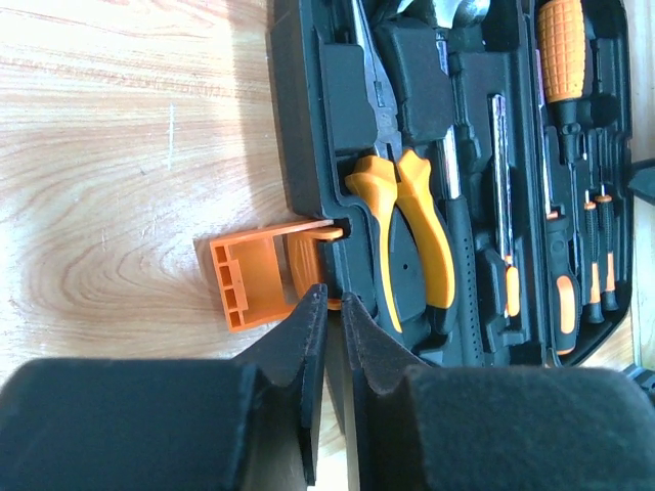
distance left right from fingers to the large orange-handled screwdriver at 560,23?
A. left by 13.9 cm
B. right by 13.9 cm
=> B
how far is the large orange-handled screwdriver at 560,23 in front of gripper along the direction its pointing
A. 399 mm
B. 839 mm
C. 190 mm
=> C
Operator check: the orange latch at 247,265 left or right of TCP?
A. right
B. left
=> B
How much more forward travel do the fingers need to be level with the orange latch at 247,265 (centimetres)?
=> 1.3 cm.
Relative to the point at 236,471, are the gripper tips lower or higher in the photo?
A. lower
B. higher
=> B
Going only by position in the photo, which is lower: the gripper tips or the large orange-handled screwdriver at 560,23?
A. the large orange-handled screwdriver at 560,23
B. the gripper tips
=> B
